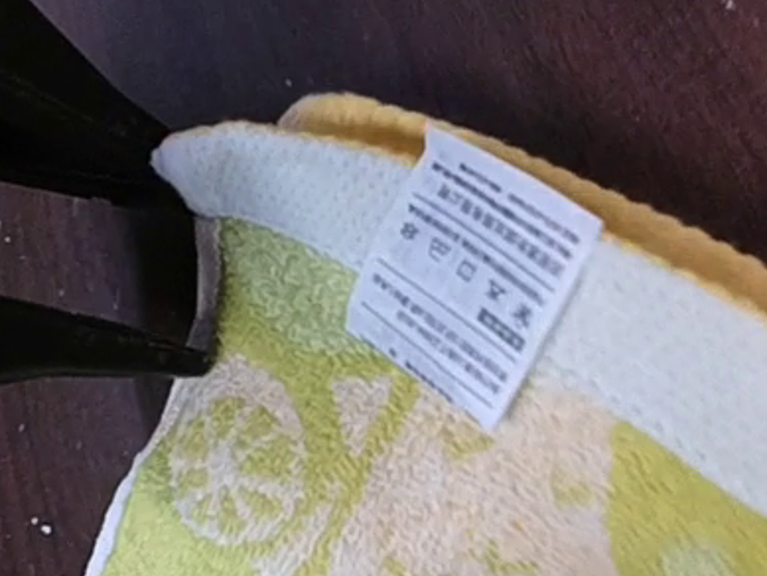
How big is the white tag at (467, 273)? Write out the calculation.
True span ≈ 3.6 cm
Edge pixels: (417, 376), (519, 171)
Span in pixels = √((519 - 417)² + (376 - 171)²) = 229 px
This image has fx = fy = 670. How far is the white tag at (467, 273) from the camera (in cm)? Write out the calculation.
Distance from the camera = focal length × true span / span in pixels = 670 × 3.6 / 229 = 10.5 cm
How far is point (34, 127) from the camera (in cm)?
10.6
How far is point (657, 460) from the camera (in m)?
0.086
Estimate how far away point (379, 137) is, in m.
0.106
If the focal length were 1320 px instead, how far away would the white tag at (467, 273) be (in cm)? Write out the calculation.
Distance from the camera = focal length × true span / span in pixels = 1320 × 3.6 / 229 = 20.8 cm
